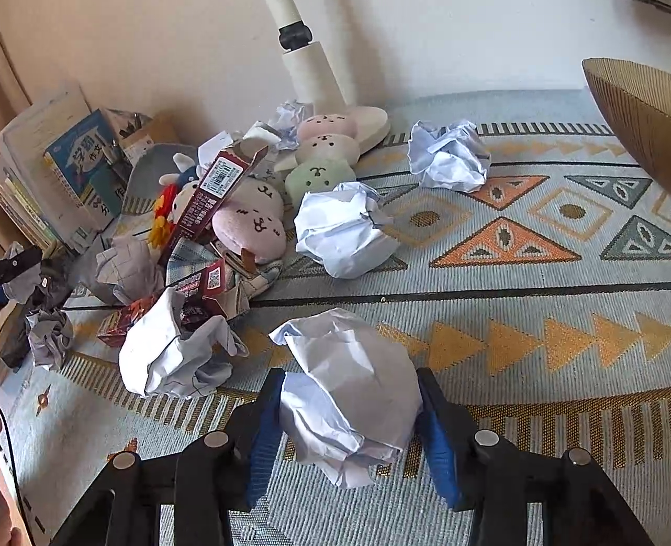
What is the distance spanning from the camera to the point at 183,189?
0.25 metres

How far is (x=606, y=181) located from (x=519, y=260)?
11.3 cm

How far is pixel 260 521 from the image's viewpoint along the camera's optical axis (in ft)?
0.31

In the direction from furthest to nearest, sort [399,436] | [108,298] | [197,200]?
[108,298] → [197,200] → [399,436]

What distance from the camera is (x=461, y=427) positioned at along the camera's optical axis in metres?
0.08

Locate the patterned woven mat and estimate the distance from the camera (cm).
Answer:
(526,289), 12.9 cm

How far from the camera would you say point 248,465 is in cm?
6.7

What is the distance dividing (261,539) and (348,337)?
0.287 feet

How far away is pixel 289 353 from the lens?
15.0 centimetres

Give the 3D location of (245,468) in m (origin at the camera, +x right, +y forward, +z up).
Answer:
(-0.022, 0.066, -0.047)

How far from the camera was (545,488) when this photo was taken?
0.05m

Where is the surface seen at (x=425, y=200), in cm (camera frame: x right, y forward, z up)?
(5.8, 20.1, 4.8)

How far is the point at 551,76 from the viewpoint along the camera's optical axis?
26.6 centimetres

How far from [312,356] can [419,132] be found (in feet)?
0.56

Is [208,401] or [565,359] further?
[208,401]

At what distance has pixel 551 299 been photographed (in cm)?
12.0

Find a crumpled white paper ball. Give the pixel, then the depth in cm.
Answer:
(351, 393), 8.5 cm

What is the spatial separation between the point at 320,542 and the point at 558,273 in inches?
6.04

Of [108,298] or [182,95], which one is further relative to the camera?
[182,95]
